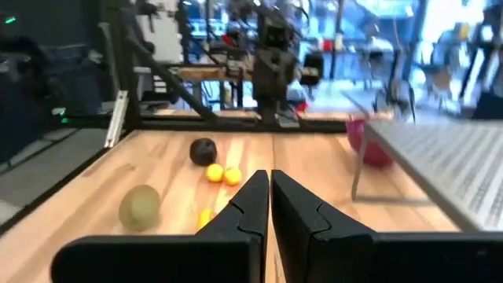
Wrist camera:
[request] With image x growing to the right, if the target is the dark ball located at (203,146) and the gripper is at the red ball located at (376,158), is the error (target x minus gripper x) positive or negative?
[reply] negative
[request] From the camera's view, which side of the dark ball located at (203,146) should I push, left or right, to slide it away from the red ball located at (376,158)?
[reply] right
